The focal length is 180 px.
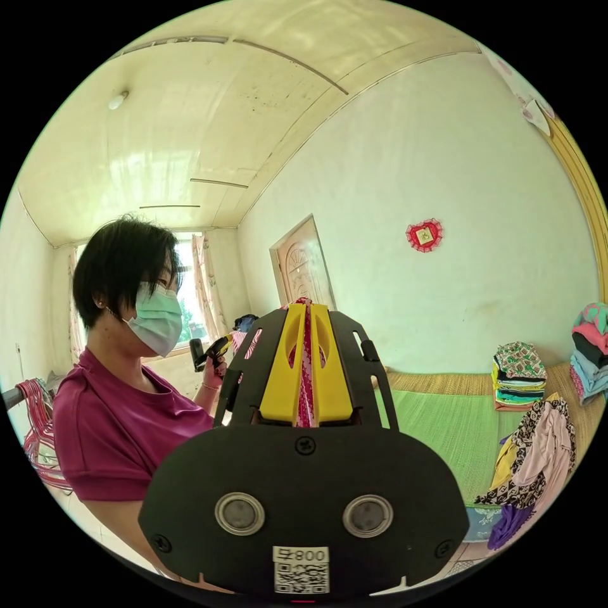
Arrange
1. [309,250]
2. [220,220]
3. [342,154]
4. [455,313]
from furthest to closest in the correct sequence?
[220,220], [309,250], [342,154], [455,313]

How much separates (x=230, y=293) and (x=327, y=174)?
3.21 metres

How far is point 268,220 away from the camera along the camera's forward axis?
3.12 m

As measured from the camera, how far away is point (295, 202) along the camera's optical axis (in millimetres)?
2496

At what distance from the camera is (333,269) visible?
2.23 m

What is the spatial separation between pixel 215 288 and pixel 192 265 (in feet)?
2.63

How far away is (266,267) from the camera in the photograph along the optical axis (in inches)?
133.97

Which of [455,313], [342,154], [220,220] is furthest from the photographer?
[220,220]

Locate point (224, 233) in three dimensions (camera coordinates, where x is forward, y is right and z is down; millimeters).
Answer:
(4016, -2041, -1951)

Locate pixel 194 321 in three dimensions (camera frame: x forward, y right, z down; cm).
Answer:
(341.5, -238.8, 26.1)

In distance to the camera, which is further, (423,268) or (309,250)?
(309,250)

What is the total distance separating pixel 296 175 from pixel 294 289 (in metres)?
1.92

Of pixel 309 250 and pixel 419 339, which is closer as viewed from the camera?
pixel 419 339

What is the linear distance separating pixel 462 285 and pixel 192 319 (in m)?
4.44

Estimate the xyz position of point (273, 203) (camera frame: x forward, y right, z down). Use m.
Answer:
(2.918, -0.572, -1.971)

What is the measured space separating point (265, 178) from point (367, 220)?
223.9 centimetres

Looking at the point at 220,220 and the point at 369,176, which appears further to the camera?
the point at 220,220

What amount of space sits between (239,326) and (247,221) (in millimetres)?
2453

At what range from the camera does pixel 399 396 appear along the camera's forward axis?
1322mm

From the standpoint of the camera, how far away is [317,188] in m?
2.12

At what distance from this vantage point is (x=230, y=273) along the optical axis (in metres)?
4.01

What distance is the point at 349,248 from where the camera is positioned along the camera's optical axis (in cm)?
198.4

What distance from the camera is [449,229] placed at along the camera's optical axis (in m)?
1.14
